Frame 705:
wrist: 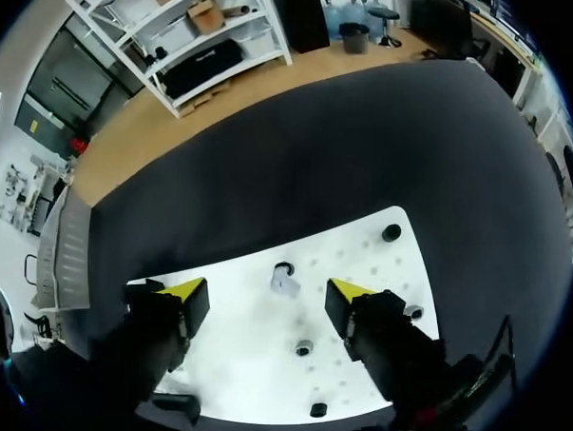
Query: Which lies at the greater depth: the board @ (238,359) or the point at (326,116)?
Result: the point at (326,116)
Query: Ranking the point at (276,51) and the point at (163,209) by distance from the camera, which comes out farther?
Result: the point at (276,51)
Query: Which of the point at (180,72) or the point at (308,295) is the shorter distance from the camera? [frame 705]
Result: the point at (308,295)
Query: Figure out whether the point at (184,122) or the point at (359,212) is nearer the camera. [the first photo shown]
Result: the point at (359,212)
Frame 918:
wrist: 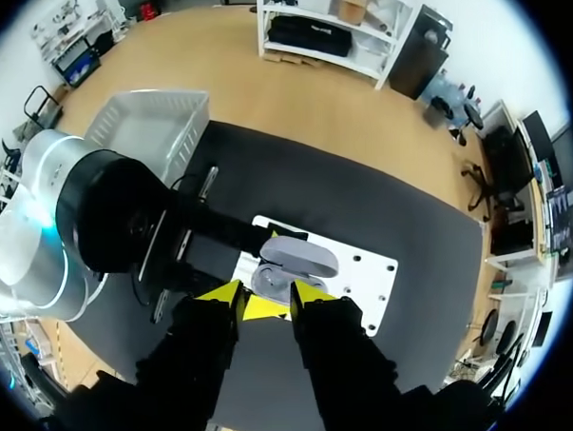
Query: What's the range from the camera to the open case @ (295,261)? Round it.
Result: 12 cm
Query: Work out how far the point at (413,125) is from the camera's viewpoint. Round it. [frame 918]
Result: 144 cm
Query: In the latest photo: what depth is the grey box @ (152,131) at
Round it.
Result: 38 cm
